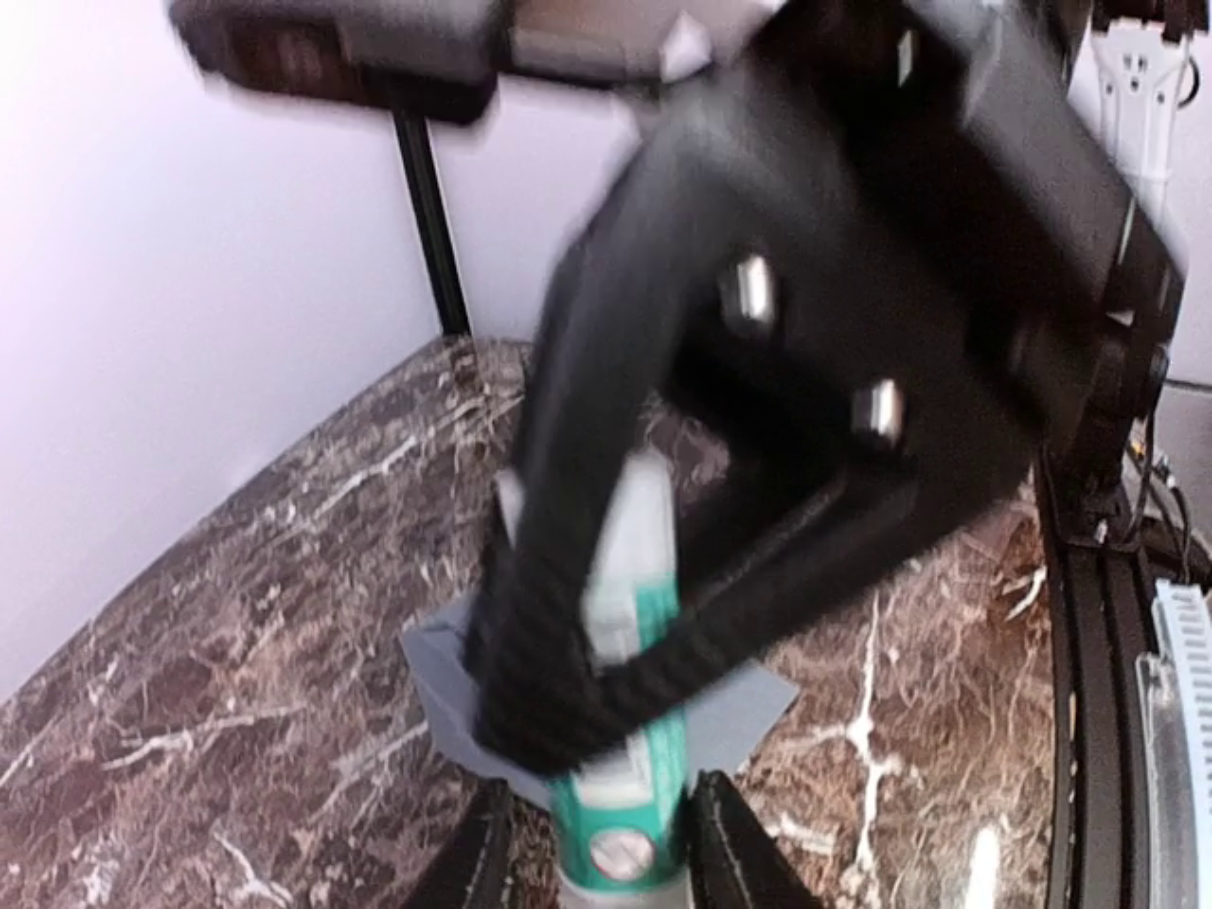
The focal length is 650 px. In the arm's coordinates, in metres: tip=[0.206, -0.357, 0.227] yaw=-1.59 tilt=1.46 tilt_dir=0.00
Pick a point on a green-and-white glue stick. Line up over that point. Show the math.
Green-and-white glue stick: pixel (616, 813)
Spot straight below the gripper: (606, 801)
Error right in the picture ≈ 0.002 m
Error up in the picture ≈ -0.002 m
Picture right, in the arm's axes = (cos(yaw), sin(yaw)) = (cos(-1.59), sin(-1.59)) = (-0.019, -1.000)
Picture up, in the arm's axes = (-sin(yaw), cos(yaw)) = (1.000, -0.019)
Move = error right * picture right + error up * picture up = 0.002 * (-0.019, -1.000) + (-0.002) * (1.000, -0.019) = (-0.002, -0.002) m
New position = tip + move = (0.206, -0.357) + (-0.002, -0.002) = (0.204, -0.359) m
Length of the move = sqrt((-0.002)^2 + (-0.002)^2) = 0.003 m
Lined up before moving (within 0.02 m)? 0.003 < 0.02, so yes
